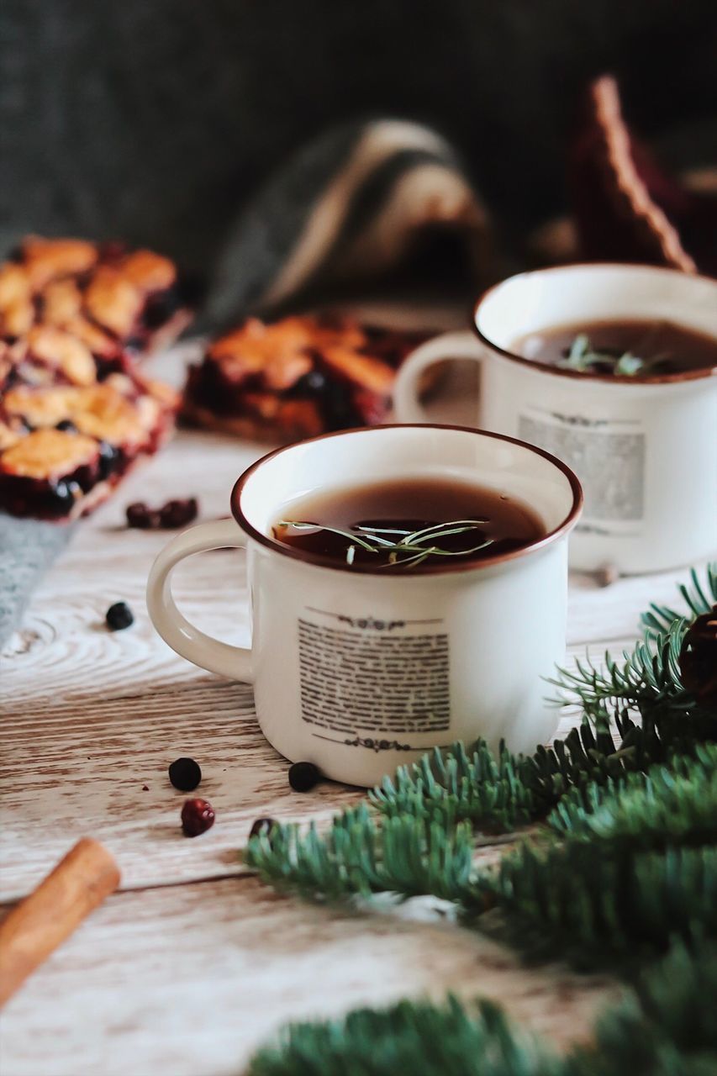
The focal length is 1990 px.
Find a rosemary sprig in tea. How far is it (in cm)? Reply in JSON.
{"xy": [399, 541], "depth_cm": 52.6}
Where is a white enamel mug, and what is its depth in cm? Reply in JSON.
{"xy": [387, 623], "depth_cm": 48.7}
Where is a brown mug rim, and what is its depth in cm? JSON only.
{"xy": [430, 567], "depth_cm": 48.3}
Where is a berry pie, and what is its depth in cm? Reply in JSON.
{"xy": [295, 379], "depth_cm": 73.2}
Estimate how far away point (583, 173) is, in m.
0.747
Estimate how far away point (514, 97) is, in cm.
91.9
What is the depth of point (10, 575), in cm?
60.6
